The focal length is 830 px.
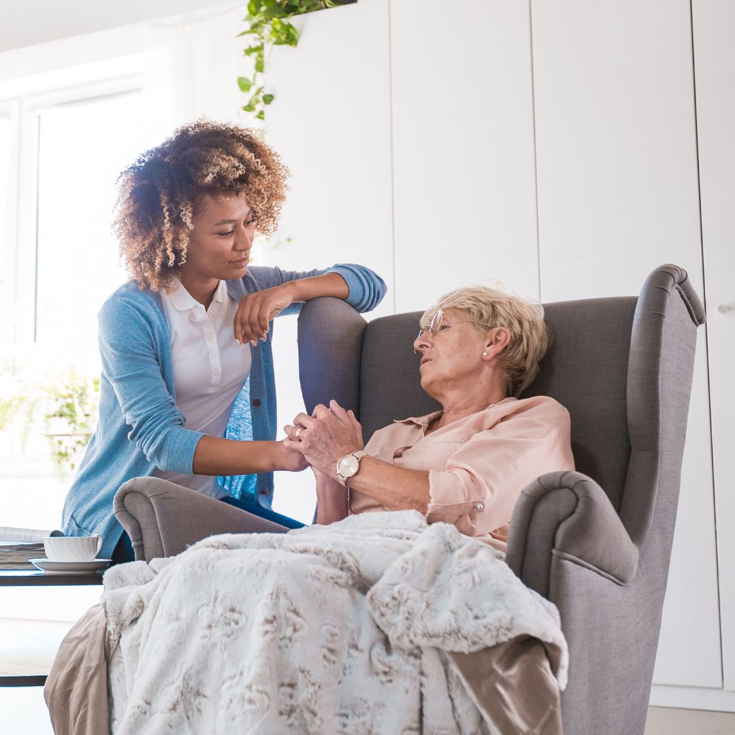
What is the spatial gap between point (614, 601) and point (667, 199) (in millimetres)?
1619

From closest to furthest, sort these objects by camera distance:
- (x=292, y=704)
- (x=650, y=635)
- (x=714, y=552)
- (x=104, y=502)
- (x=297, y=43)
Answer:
(x=292, y=704) → (x=650, y=635) → (x=104, y=502) → (x=714, y=552) → (x=297, y=43)

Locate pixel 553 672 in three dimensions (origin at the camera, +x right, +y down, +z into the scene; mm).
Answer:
(239, 392, 1072)

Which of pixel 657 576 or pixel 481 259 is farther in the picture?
pixel 481 259

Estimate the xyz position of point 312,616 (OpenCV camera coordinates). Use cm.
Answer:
(-7, 33, 109)

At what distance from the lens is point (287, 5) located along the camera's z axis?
10.3ft

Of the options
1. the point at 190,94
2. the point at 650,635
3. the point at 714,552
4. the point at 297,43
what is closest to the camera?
the point at 650,635

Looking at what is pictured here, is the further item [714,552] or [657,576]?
[714,552]

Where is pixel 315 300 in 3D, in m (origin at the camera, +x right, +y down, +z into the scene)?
(-0.13, -0.16, 2.01)

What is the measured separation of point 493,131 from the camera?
9.09 ft

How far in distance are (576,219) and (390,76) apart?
33.8 inches

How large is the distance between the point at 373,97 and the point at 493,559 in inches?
86.8

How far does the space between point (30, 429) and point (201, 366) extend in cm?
243

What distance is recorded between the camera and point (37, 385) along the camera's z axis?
12.8 ft

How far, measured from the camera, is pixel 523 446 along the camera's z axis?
1.48 m

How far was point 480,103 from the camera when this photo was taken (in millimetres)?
2795

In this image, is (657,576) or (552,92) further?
(552,92)

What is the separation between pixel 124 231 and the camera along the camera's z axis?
1.97 m

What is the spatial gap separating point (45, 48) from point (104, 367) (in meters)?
2.89

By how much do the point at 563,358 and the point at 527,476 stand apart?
1.27 feet

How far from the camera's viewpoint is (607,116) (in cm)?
262

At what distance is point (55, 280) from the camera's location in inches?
165

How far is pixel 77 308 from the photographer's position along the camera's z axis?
4.11 meters
